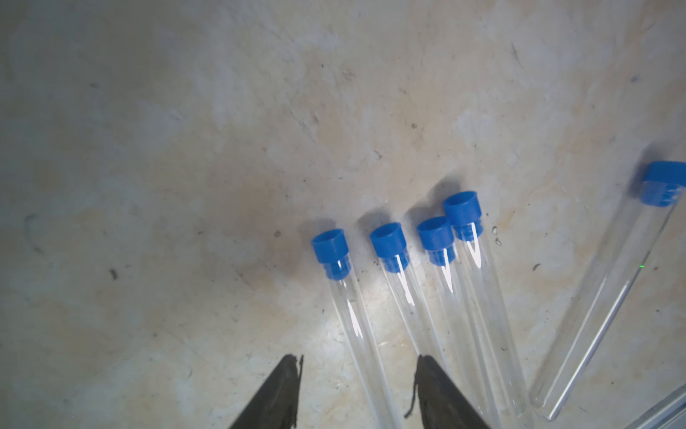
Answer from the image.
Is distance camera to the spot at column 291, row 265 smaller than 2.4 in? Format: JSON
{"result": false}
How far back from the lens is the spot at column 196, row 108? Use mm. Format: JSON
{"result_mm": 96}
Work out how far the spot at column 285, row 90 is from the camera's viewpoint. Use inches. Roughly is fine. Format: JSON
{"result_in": 4}
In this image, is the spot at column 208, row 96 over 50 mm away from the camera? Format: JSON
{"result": true}
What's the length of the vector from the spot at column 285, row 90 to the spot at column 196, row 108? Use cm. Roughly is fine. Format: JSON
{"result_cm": 4}
